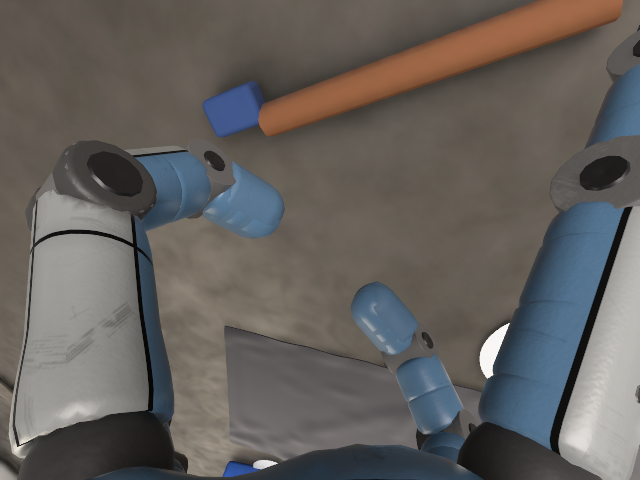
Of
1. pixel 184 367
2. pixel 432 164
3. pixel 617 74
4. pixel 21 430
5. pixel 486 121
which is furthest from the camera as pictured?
pixel 184 367

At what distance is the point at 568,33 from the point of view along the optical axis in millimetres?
179

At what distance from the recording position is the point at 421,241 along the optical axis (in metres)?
0.277

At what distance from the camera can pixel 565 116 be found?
21.4 centimetres

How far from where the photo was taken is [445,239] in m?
0.272

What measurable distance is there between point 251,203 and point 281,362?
319 millimetres

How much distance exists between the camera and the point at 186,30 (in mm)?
232

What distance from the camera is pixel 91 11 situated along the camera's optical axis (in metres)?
0.237

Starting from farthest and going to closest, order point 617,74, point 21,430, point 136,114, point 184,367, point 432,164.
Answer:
1. point 184,367
2. point 136,114
3. point 432,164
4. point 617,74
5. point 21,430

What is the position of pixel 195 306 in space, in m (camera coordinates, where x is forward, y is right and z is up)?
(0.369, -0.116, -0.062)

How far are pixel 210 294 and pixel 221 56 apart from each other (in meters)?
0.203

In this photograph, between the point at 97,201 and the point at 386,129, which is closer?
the point at 97,201

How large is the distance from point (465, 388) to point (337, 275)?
0.519ft

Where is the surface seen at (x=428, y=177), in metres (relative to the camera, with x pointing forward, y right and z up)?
(0.250, 0.069, 0.040)

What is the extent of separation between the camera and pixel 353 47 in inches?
8.56

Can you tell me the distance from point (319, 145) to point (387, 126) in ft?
0.146

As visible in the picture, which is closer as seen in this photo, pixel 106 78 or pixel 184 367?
pixel 106 78

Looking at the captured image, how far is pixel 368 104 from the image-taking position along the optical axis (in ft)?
0.763

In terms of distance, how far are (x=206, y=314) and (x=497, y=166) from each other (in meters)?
0.277

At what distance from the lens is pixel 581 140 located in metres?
0.218

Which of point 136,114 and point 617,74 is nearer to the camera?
point 617,74

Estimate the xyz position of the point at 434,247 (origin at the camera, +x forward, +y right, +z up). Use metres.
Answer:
(0.277, 0.080, -0.005)
